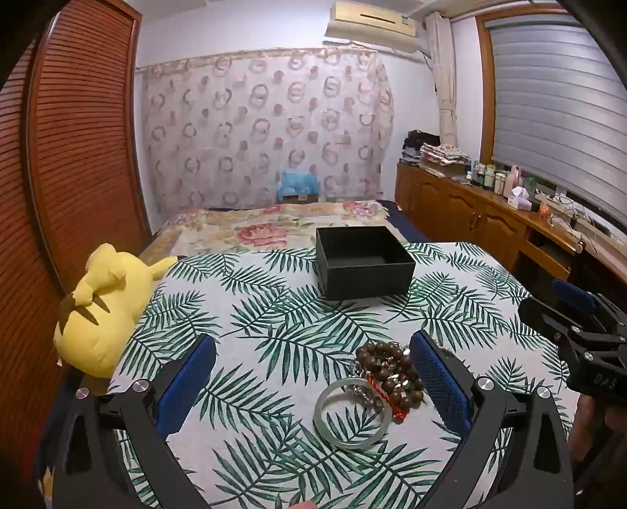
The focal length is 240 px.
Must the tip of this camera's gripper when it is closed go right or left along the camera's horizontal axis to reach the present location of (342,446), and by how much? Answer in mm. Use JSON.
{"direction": "right", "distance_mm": 26}

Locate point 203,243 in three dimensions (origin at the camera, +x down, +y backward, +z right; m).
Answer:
(-0.116, -1.114, -0.548)

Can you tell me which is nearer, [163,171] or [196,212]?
[196,212]

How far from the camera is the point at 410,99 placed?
1.805 metres

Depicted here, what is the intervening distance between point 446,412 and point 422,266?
1.269ft

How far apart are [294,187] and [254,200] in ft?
1.290

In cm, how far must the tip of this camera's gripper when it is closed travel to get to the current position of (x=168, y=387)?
8.3

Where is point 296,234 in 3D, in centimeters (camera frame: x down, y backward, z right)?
(-16.3, -120.8, -8.3)

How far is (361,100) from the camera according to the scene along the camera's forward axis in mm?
1783

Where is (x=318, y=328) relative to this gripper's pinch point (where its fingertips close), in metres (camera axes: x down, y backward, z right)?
(0.043, -0.166, 0.007)

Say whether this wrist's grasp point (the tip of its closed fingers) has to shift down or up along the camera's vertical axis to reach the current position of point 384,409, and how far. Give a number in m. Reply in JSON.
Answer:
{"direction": "down", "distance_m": 0.096}

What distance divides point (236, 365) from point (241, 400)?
4.5 centimetres

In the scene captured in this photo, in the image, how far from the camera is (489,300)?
1.073 feet

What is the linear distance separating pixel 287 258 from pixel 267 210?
1.119 m

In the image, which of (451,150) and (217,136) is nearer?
(451,150)

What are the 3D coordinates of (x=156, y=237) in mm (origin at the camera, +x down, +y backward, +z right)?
(-158, -1114, -862)

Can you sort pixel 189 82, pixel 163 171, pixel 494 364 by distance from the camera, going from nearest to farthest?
pixel 494 364 → pixel 189 82 → pixel 163 171

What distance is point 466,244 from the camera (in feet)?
1.613

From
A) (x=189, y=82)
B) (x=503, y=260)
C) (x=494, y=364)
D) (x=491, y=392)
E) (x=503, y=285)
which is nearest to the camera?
(x=491, y=392)

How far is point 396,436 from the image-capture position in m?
0.174

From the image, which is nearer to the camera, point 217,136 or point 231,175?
point 217,136

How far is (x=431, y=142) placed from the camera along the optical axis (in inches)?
71.18

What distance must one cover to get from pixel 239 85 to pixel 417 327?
2.203 metres

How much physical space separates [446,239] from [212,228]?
1.623 m

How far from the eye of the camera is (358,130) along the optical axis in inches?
76.07

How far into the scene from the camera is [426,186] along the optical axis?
1.776 metres

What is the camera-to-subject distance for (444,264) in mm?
422
